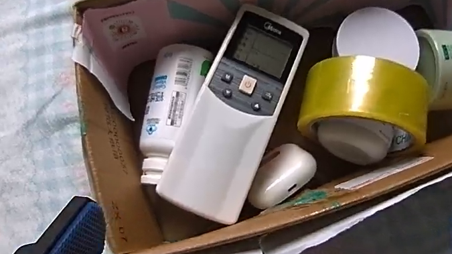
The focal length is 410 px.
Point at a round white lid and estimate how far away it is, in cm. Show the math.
Position in the image: (378, 33)
Endpoints: (339, 27), (418, 42)
Span in the image = sqrt((418 - 339)**2 + (42 - 27)**2) = 80 px
Real span ~ 6.7 cm
Depth = focal length * real span / span in the image = 410 * 6.7 / 80 = 34.3 cm
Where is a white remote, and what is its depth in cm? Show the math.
Position in the image: (232, 116)
Endpoints: (197, 97), (273, 131)
Span in the image = sqrt((273 - 197)**2 + (131 - 97)**2) = 83 px
Real span ~ 5.7 cm
Depth = focal length * real span / span in the image = 410 * 5.7 / 83 = 28.2 cm
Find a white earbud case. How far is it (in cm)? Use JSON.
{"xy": [283, 175], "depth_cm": 29.5}
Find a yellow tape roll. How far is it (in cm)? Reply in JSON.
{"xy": [363, 93], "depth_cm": 27.1}
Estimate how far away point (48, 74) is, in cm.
33.2
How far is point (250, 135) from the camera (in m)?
0.278
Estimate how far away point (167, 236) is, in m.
0.294
